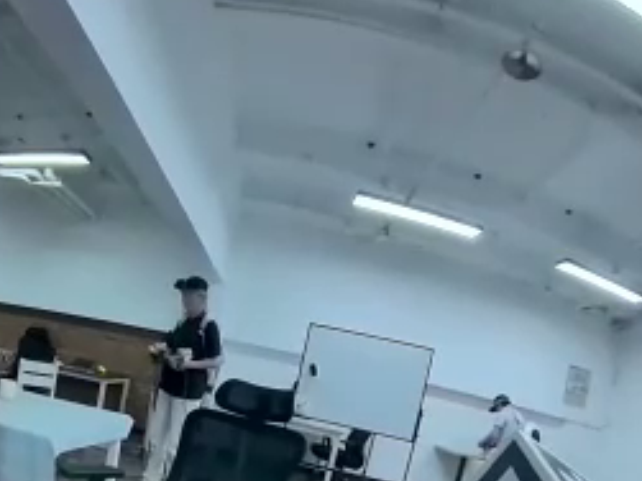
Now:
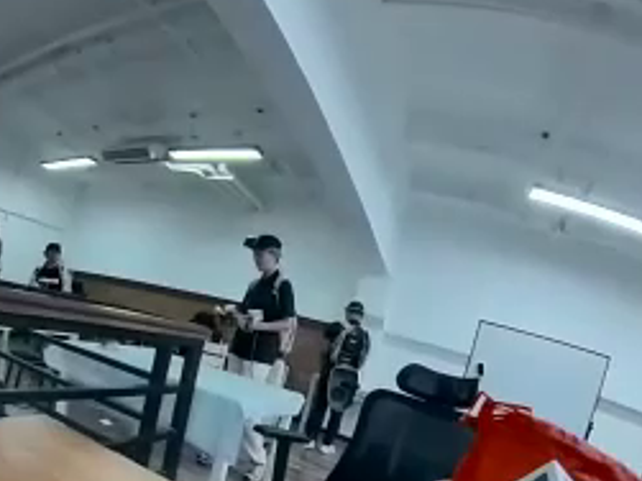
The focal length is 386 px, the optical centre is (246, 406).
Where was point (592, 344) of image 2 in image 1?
[417, 338]
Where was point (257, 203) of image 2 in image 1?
[86, 209]
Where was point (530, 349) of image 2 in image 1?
[359, 347]
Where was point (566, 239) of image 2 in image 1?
[390, 242]
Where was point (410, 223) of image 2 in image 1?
[240, 229]
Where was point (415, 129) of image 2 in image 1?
[245, 137]
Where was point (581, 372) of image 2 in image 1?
[409, 364]
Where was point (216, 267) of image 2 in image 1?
[42, 278]
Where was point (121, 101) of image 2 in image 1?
out of view
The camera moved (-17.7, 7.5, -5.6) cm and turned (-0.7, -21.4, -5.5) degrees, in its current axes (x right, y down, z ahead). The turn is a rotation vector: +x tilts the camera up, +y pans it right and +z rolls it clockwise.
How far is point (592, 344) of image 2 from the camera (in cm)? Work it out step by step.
In image 1: (417, 338)
Lens distortion: too large to triangulate
Depth by eye ≈ 354.6 cm
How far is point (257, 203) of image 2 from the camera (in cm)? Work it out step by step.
In image 1: (86, 209)
Lens distortion: too large to triangulate
Depth by eye ≈ 478.4 cm
